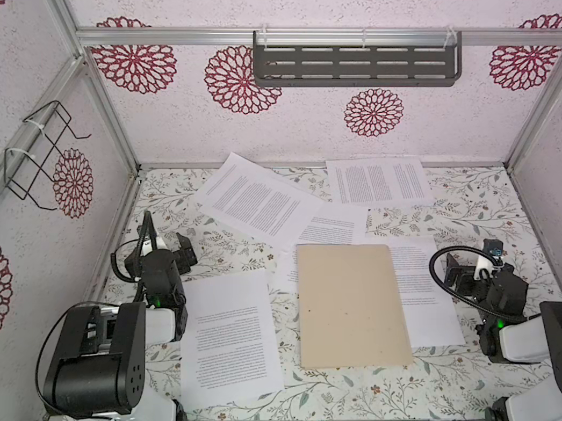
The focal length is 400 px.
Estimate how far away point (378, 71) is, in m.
0.951
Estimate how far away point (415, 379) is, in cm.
83.6
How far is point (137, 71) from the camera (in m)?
1.031
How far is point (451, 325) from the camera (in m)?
0.906
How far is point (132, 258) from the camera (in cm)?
83.3
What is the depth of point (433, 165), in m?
1.250
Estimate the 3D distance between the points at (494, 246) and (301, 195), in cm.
54.6
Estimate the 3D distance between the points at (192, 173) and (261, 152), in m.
0.220
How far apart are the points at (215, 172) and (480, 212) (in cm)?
78.4
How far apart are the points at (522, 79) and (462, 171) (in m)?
0.300
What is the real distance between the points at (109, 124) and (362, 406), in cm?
96.9
